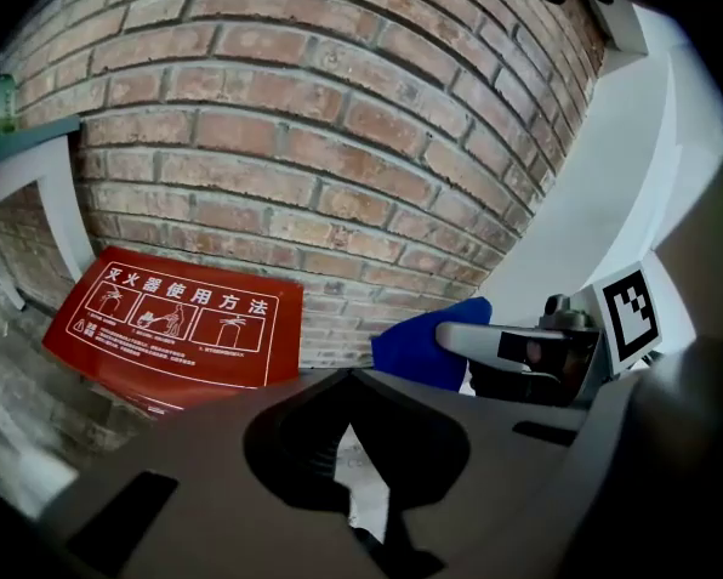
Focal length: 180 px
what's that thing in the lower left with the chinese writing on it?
it's a fire extinguisher box with instructions for use printed on it.

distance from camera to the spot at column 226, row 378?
15.1 centimetres.

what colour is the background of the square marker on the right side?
the background around the black marker pattern is white.

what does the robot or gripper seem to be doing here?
it's hard to tell the exact task, but a gripper seems to be holding or reaching for something blue near a wall.

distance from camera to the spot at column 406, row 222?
30.2 centimetres.

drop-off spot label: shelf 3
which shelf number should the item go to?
it should go to shelf 3.

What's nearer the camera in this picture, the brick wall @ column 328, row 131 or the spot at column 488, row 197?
The brick wall @ column 328, row 131.

